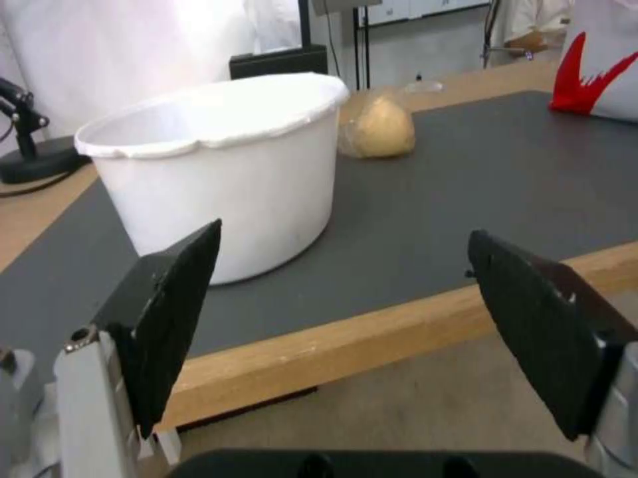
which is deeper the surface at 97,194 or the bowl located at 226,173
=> It would be the surface at 97,194.
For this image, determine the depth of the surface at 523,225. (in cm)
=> 28.9 centimetres or so.
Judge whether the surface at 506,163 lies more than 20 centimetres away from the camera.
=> yes
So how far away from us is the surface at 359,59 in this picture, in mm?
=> Its depth is about 2766 millimetres.
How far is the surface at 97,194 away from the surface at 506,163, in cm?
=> Approximately 54.2 centimetres.
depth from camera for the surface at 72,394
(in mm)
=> Roughly 66 millimetres.
